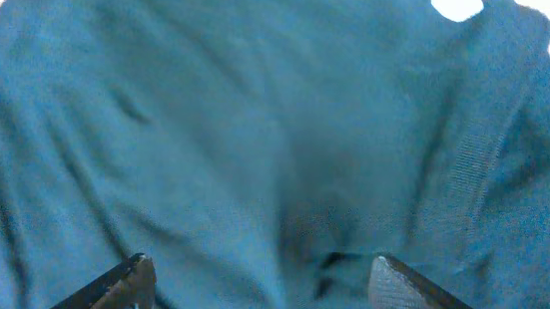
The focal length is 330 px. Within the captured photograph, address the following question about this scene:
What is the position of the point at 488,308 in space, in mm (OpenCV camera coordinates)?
(103, 74, 159)

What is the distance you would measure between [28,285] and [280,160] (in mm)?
233

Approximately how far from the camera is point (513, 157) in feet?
0.512

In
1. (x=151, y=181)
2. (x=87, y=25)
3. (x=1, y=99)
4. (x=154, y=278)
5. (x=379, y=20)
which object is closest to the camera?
(x=154, y=278)

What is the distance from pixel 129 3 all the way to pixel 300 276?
225 millimetres

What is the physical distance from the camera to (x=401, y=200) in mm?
172

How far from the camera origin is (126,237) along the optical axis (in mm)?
221

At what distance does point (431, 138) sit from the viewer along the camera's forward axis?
6.57 inches

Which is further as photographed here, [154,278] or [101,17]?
[101,17]

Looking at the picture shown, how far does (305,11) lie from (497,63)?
0.345 ft

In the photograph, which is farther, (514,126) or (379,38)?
(379,38)

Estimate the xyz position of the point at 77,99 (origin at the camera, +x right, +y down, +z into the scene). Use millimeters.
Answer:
(-151, -42, 240)

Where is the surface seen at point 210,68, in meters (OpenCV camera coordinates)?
(-0.043, -0.057, 0.213)

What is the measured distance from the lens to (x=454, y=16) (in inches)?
6.77

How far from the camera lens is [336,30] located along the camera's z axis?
18.9 cm

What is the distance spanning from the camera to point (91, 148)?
23.4 centimetres

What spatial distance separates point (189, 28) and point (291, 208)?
140 mm

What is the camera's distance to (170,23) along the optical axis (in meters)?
0.224

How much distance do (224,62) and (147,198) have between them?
0.107 metres

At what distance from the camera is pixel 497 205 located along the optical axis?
157mm

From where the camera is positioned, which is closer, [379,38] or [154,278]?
[154,278]

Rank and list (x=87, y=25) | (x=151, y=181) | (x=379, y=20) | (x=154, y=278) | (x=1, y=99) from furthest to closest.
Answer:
(x=1, y=99) → (x=87, y=25) → (x=151, y=181) → (x=379, y=20) → (x=154, y=278)

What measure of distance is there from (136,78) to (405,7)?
7.08 inches
